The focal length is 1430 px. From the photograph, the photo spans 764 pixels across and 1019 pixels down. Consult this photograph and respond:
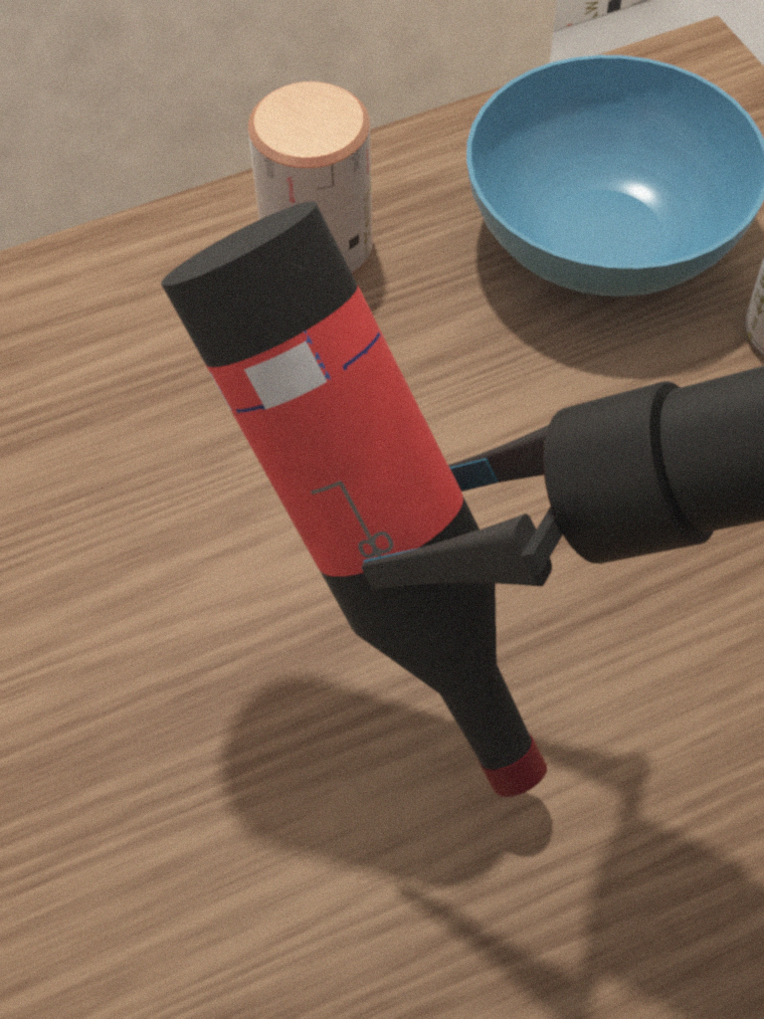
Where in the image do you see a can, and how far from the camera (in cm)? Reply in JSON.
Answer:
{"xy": [316, 160], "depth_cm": 84.6}

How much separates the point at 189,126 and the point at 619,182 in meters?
0.458

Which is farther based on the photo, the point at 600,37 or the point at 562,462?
the point at 600,37

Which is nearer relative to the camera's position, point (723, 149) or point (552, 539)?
point (552, 539)

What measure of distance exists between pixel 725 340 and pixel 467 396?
17.1cm

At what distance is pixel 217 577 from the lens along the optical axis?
32.16 inches

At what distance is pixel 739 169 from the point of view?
3.041ft

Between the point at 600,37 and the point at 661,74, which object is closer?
the point at 661,74

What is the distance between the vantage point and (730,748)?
756mm

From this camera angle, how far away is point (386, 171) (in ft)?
3.255

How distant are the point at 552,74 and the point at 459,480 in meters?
0.389

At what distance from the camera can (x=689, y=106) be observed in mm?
950

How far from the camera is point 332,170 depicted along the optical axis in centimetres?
85.3

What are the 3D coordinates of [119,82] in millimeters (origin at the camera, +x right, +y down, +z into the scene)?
(-220, -359, 1198)

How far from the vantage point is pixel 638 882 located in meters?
0.718

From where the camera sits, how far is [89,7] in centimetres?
112.9

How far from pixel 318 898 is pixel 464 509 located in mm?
215

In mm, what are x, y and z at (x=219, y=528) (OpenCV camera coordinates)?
(-95, 11, 835)
